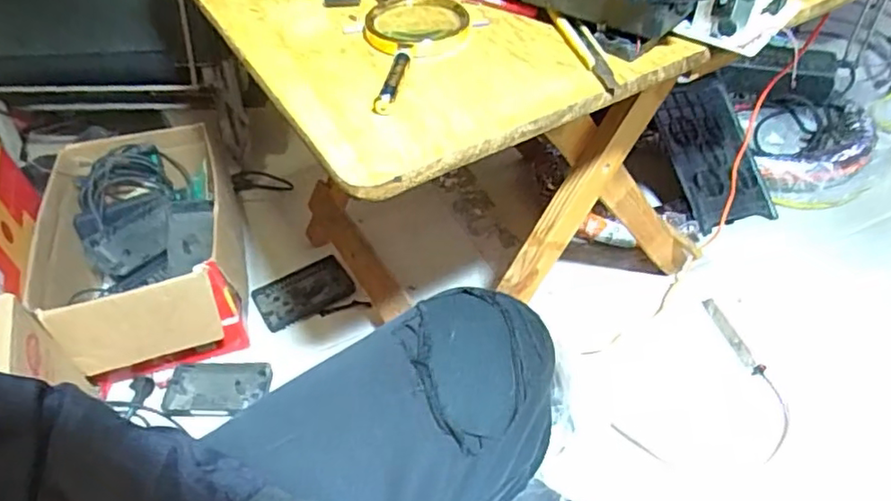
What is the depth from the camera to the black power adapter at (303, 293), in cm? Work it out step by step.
Edge pixels: (259, 313), (347, 273)
Actual size across the view ≈ 16.8 cm
Size in pixels = √((347 - 259)² + (313 - 273)²) = 97 px
Focal length ≈ 610 px
Depth = focal length · actual size / size in pixels = 610 · 16.8 / 97 = 105.6 cm
